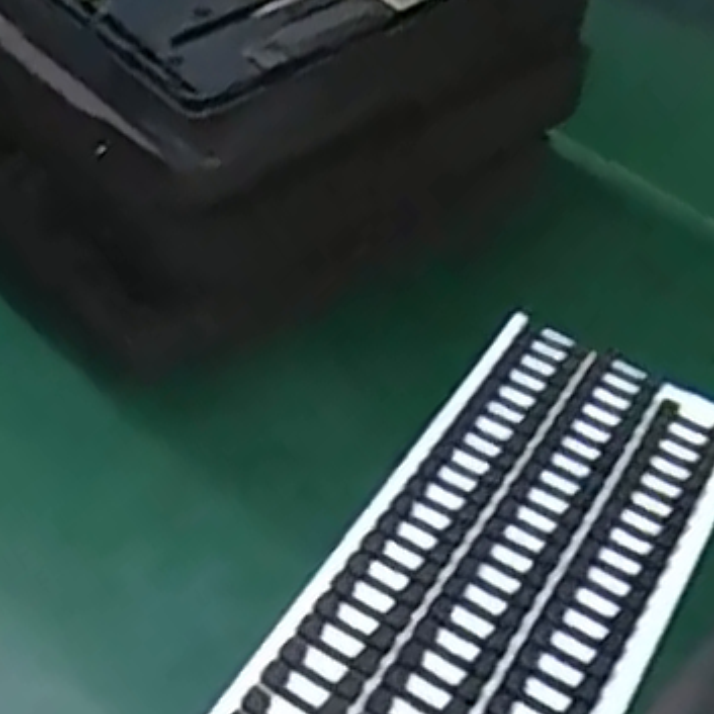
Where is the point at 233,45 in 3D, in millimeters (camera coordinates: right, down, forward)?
(-27, -67, 277)

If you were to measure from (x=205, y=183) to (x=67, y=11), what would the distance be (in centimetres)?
5.1

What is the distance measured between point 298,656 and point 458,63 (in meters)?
0.145

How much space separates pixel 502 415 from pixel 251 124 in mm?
112

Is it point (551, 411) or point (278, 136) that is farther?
point (551, 411)

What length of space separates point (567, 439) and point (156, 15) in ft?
0.487

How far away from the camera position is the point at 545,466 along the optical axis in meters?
0.332

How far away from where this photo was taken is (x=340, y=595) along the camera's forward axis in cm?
29.8

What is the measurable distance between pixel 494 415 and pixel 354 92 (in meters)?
0.098

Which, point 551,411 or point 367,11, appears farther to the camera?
point 551,411

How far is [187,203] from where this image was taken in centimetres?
28.6

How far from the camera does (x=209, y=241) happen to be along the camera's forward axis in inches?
11.77

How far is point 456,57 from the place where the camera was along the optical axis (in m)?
0.316

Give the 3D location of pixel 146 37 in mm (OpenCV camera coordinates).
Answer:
(-45, -69, 275)

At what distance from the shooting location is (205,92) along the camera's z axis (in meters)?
0.265

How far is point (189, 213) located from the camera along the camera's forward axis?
0.289m

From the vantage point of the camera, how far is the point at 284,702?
0.277 m

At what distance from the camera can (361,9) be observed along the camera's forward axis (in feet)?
0.948

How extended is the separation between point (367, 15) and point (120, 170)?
6.6 cm

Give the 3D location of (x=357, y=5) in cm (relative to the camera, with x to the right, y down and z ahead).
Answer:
(0.0, -7.9, 28.9)
